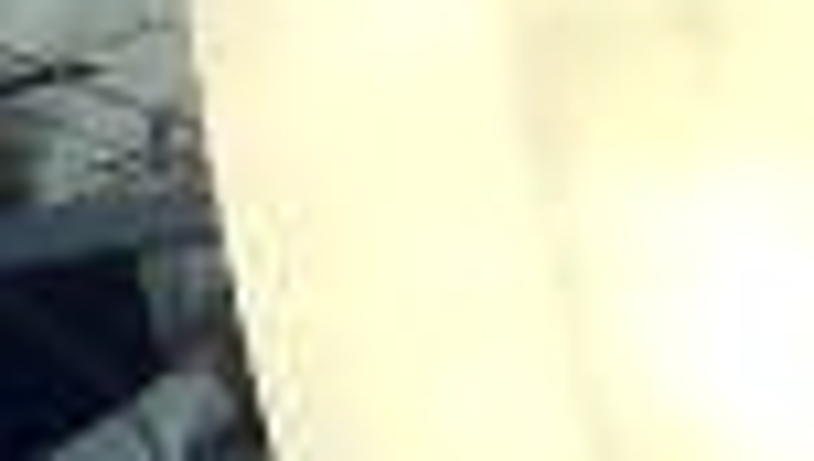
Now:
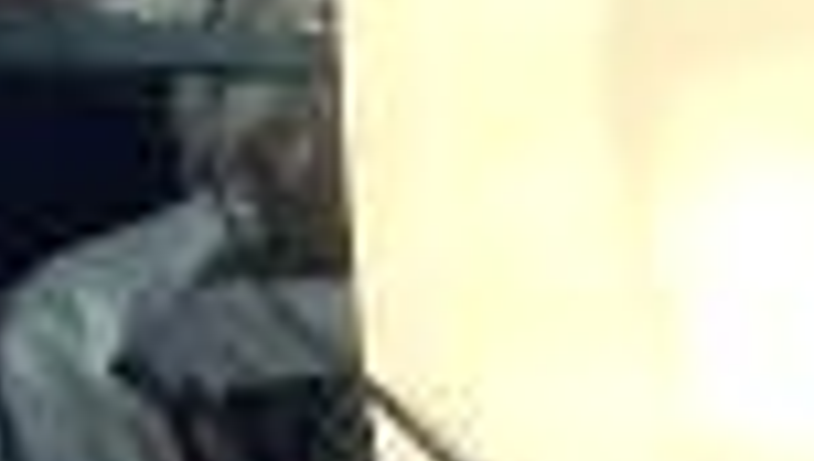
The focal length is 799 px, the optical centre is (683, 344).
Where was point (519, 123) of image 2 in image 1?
out of view
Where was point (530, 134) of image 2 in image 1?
out of view
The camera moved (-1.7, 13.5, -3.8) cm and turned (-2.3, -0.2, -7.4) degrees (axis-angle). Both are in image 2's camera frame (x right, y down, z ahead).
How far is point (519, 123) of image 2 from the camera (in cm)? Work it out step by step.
Same point in image 1: out of view, so can't triangulate
Depth ≈ 34.3 cm
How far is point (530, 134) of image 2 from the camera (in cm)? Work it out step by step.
Same point in image 1: out of view, so can't triangulate
Depth ≈ 34.2 cm
